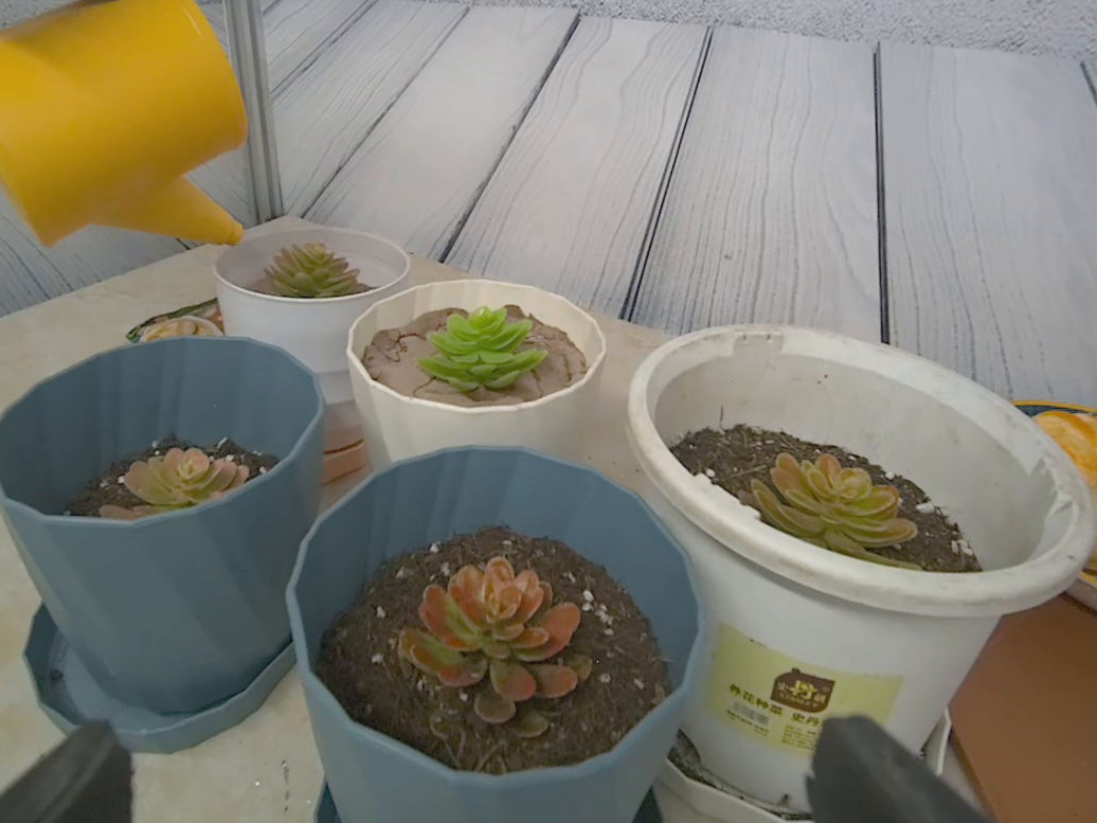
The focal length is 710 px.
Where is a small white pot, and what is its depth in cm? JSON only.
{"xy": [834, 633], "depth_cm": 23.6}
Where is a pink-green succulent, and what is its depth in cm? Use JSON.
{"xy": [488, 638], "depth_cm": 23.7}
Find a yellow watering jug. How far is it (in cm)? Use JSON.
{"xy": [93, 100], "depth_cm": 33.3}
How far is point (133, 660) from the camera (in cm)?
29.2
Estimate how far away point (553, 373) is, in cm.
37.8
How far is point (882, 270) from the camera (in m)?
0.555
